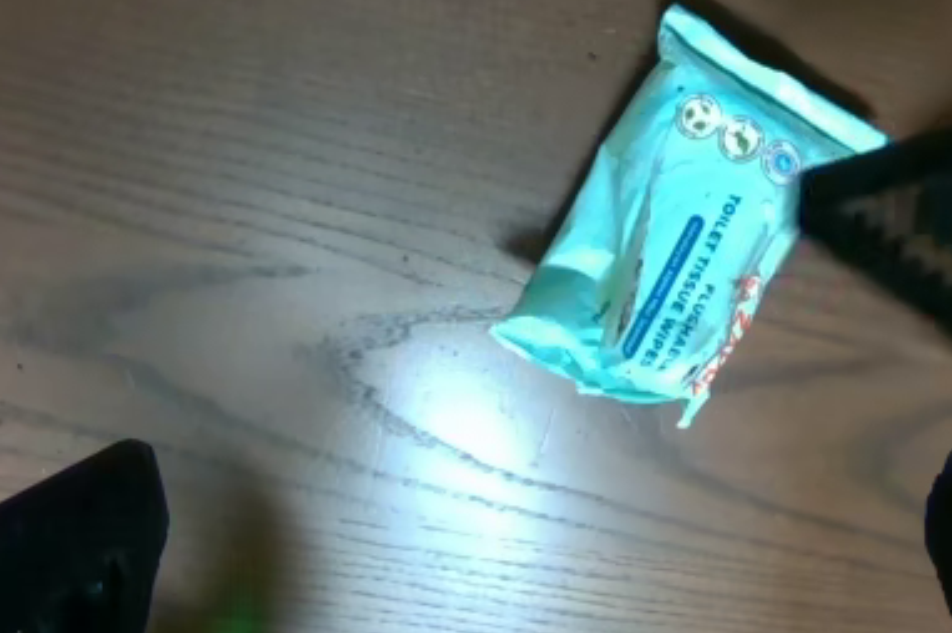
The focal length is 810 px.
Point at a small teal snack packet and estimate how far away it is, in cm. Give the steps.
Position in the image: (681, 210)
Opposite edges: (579, 386), (778, 70)
Span in the image = √((778 − 579)² + (386 − 70)²) = 373 px
True span ≈ 12.0 cm
Depth = focal length × true span ÷ span in the image = 810 × 12.0 ÷ 373 = 26.1 cm
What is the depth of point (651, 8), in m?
0.266
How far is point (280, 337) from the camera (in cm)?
28.7
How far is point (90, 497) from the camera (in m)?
0.086
